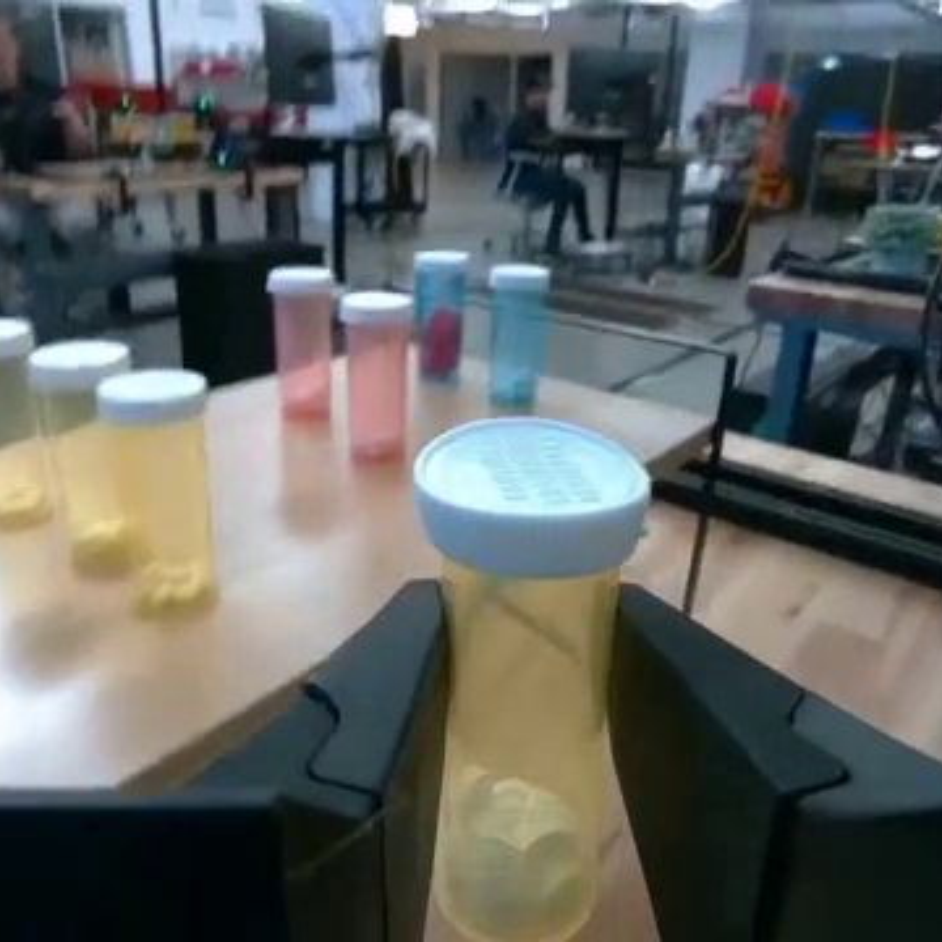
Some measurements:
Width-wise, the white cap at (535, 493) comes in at 2 cm.
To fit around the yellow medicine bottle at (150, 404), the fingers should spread 2 cm.
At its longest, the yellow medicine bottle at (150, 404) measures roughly 7 cm.
